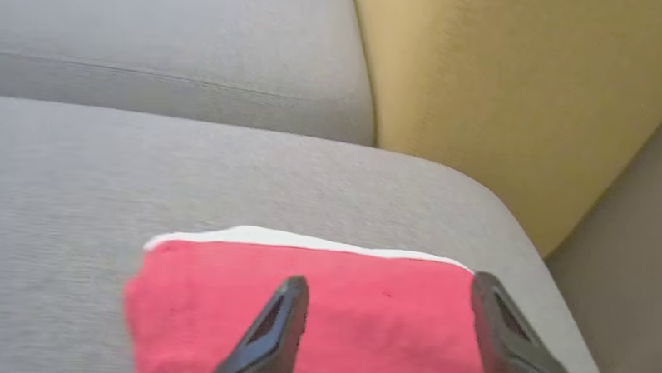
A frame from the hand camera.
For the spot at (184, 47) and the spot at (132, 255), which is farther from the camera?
spot at (184, 47)
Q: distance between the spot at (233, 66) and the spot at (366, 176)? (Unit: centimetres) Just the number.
22.9
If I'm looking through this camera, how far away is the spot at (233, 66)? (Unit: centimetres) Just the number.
49.2
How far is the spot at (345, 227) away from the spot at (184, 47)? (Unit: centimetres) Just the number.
32.3
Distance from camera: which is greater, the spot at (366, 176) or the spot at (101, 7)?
spot at (101, 7)
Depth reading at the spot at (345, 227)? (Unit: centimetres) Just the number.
28.3
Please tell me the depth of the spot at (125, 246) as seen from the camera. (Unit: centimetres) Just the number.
23.2
